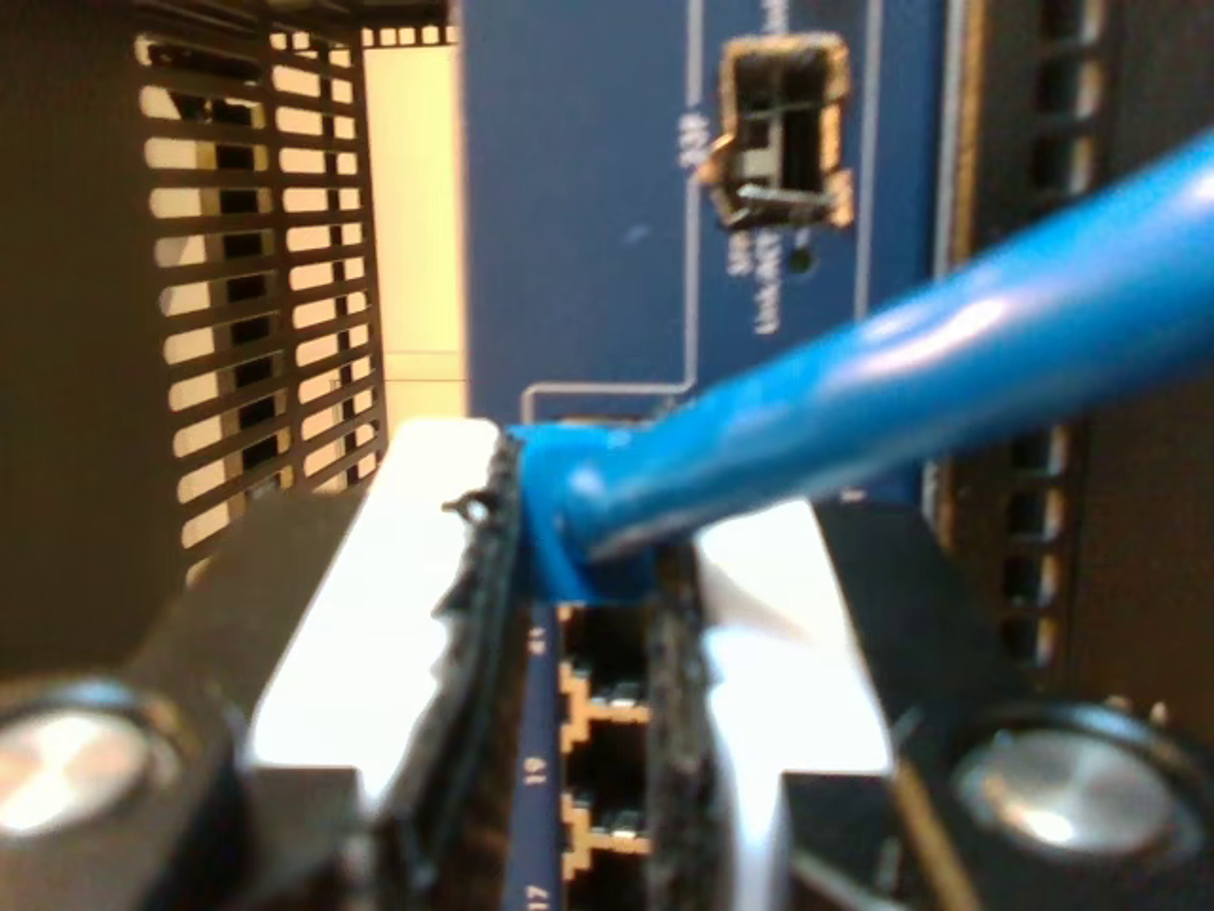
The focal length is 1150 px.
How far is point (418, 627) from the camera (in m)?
0.078
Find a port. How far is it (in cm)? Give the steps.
Location: (772, 171)
Opposite edges: (722, 132), (842, 129)
Size in the image = √((842 − 722)² + (132 − 129)²) = 120 px
Physical size ≈ 1.0 cm
Depth = focal length × physical size / size in the image = 1150 × 1.0 / 120 = 9.6 cm
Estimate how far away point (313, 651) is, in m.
0.075
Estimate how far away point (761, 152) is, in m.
0.103
